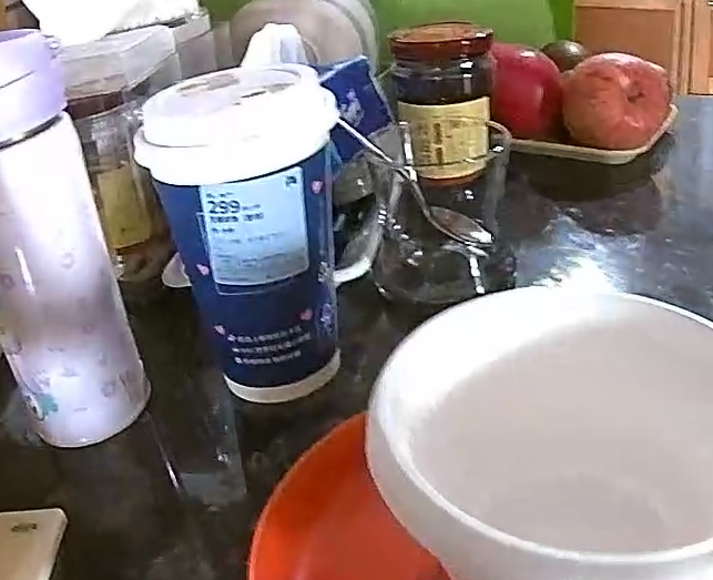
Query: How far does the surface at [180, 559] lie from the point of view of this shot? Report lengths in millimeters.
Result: about 330 millimeters
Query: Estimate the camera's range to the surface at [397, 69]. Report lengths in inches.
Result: about 20.4 inches
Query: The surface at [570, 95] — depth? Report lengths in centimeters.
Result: about 61.9 centimeters
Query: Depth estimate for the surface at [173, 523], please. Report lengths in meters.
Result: about 0.349 meters
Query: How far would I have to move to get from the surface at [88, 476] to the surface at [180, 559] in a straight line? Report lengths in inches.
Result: about 3.3 inches
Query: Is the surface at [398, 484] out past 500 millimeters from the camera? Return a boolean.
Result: false
